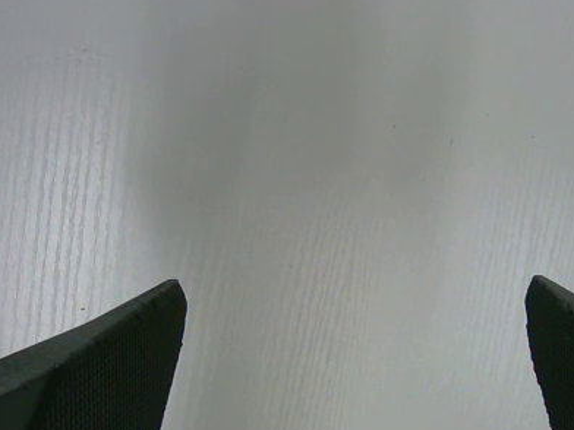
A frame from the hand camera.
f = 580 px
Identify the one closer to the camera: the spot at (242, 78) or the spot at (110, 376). The spot at (110, 376), it seems.
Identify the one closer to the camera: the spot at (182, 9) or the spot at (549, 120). The spot at (182, 9), it seems.
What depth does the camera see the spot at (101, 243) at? 27.8 cm or so.
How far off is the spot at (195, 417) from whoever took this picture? The camera is 29.8 cm from the spot at (195, 417).
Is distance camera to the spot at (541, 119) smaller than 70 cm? yes
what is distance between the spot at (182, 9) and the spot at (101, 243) Close to 11.4 cm.
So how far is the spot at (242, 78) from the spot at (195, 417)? About 17.2 cm apart.
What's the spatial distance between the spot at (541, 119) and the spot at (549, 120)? It comes to 0.6 cm.
